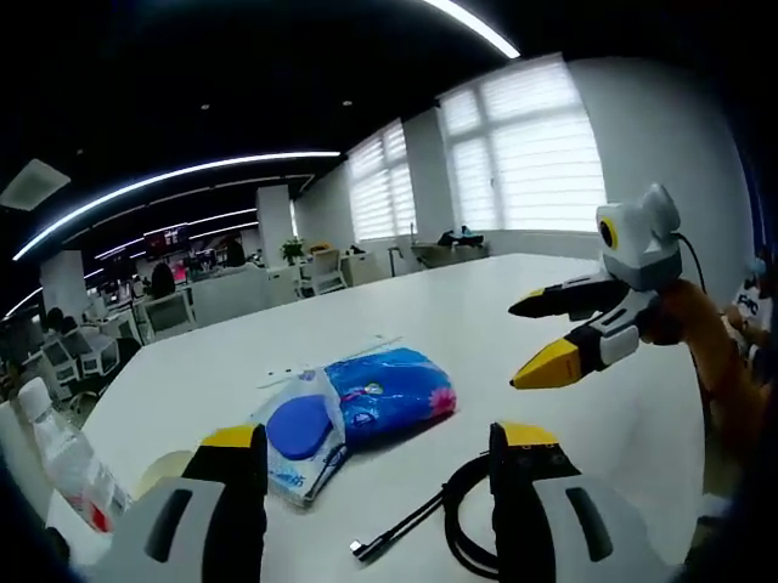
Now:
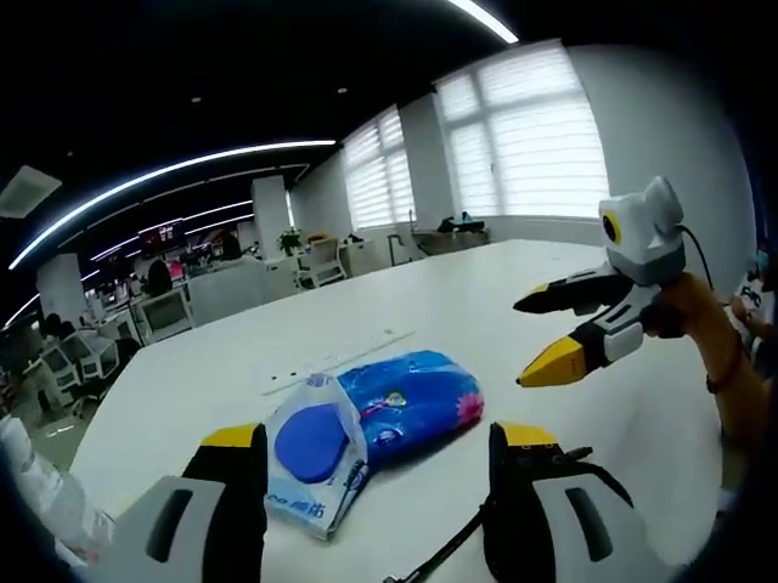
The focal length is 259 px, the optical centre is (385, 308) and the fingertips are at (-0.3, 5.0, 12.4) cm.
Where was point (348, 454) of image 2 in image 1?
[330, 438]
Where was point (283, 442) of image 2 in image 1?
[274, 426]
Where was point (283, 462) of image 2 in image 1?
[273, 442]
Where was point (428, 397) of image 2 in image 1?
[404, 389]
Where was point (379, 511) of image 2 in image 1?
[355, 486]
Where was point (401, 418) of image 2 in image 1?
[377, 405]
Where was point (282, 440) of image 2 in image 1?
[273, 424]
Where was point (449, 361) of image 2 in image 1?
[424, 358]
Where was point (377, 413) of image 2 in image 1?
[356, 399]
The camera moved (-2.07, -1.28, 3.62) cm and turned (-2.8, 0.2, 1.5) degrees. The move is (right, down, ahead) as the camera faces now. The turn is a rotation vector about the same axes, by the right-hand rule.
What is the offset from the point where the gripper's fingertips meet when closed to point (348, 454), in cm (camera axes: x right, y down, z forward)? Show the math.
In image 1: (330, 438)
Lens distortion: too large to triangulate
Depth ≈ 22.1 cm
Right of the camera ≈ -3.6 cm
Down from the camera ≈ 14.3 cm
From the fingertips = (right, down, depth) - fingertips = (-3.6, 14.3, 22.1) - (-0.3, 5.0, 12.4) = (-3.3, 9.3, 9.7) cm
Between the fingers? no
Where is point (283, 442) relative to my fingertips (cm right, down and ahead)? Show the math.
In image 1: (274, 426)
Lens distortion: too large to triangulate
Depth ≈ 22.5 cm
Right of the camera ≈ -10.5 cm
Down from the camera ≈ 13.8 cm
From the fingertips = (right, down, depth) - fingertips = (-10.5, 13.8, 22.5) - (-0.3, 5.0, 12.4) = (-10.2, 8.8, 10.1) cm
Between the fingers? no
